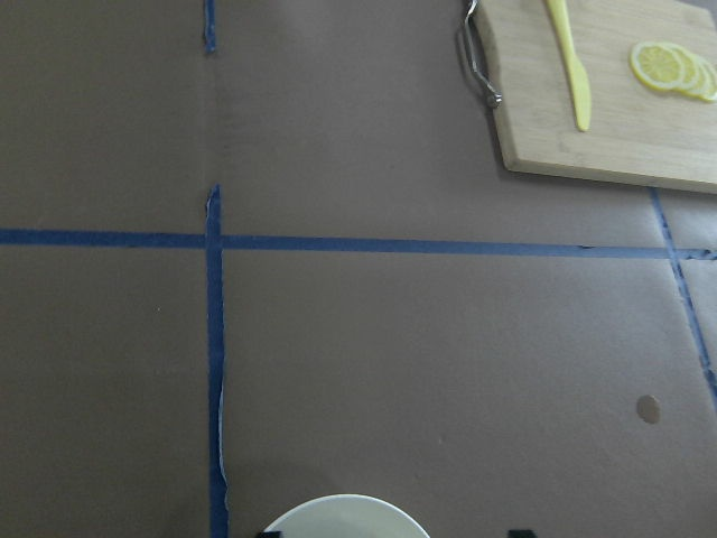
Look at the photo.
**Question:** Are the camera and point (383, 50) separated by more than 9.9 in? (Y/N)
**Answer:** Y

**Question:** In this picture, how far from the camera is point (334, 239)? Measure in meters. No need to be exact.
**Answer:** approximately 0.37 m

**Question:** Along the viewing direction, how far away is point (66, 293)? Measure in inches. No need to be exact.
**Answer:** approximately 12 in

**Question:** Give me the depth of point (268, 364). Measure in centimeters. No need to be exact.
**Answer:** approximately 32 cm

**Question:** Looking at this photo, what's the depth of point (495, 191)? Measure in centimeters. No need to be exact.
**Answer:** approximately 43 cm

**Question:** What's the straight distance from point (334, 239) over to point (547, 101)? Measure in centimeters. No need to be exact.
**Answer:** approximately 24 cm

